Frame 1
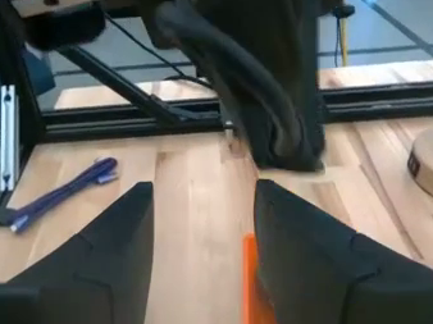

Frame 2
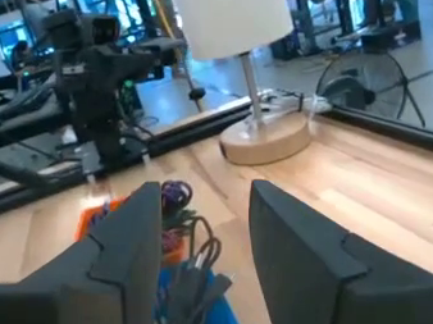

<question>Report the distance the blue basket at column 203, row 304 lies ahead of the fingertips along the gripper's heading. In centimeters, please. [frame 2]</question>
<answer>12.0 cm</answer>
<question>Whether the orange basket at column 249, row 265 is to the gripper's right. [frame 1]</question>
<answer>Yes</answer>
